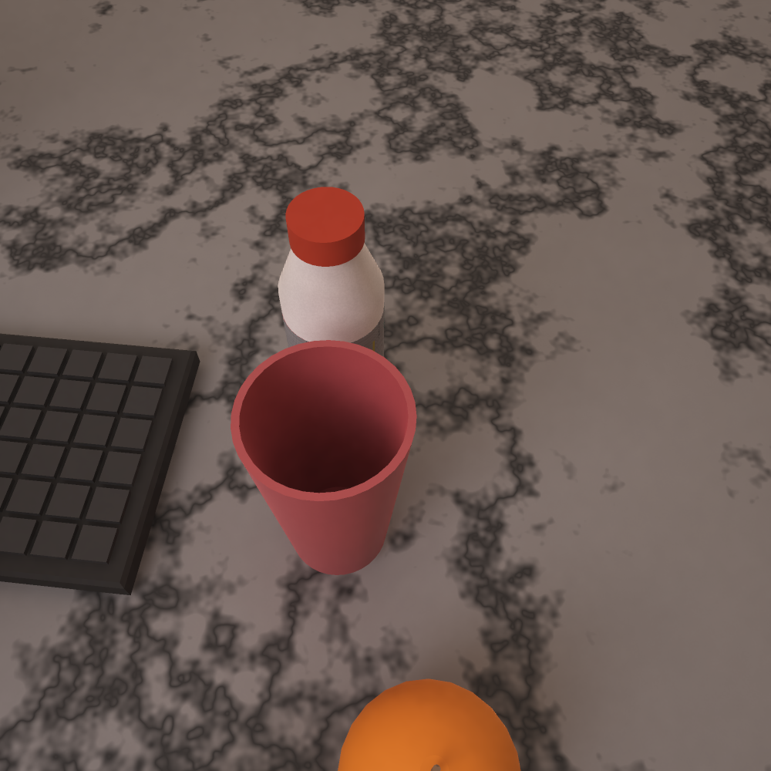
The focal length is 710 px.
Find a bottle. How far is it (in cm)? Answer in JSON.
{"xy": [331, 273], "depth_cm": 27.7}
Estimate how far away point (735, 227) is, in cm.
45.4
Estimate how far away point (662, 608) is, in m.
0.323
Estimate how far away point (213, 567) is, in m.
0.332
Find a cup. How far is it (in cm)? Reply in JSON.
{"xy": [326, 446], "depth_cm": 32.1}
